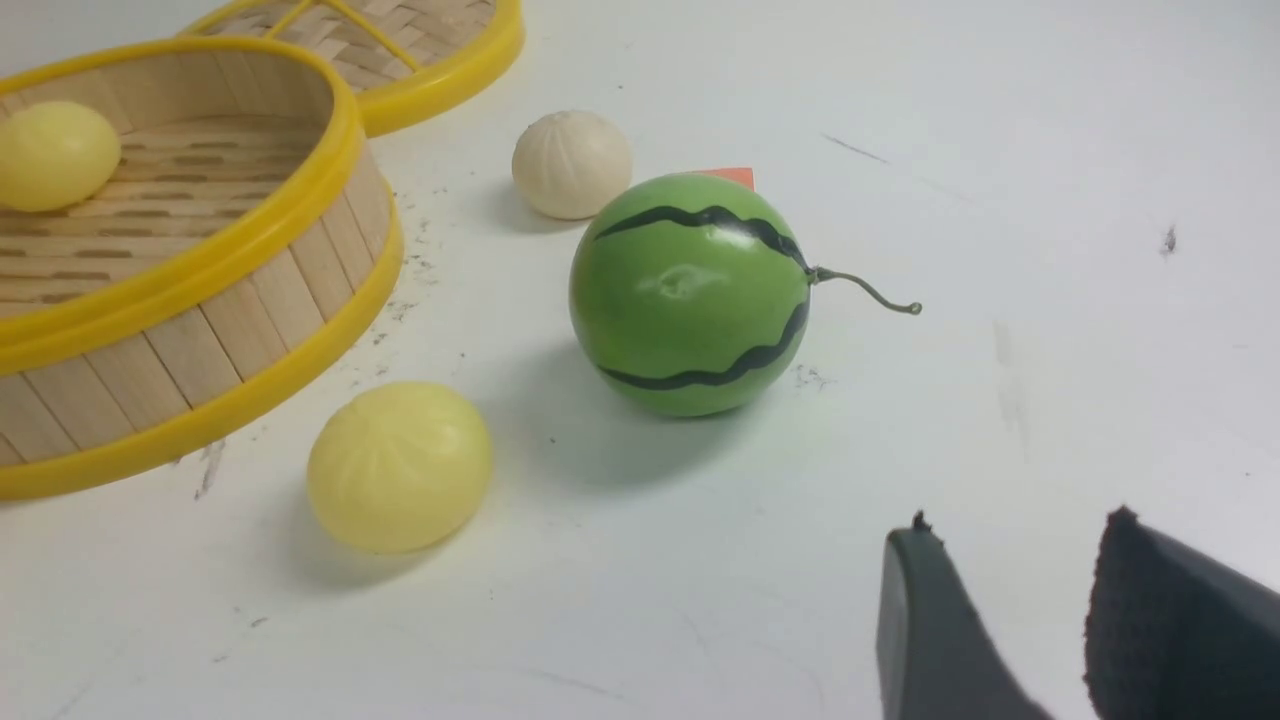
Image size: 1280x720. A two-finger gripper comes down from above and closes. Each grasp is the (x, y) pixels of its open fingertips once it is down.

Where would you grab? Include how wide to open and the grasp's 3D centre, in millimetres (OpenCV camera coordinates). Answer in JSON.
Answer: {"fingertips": [[548, 309], [832, 280]], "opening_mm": 88, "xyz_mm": [9, -25, 278]}

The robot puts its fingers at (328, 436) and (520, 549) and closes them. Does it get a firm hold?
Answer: Yes

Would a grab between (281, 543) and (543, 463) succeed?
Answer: Yes

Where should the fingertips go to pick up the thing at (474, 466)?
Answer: [[291, 549], [527, 439]]

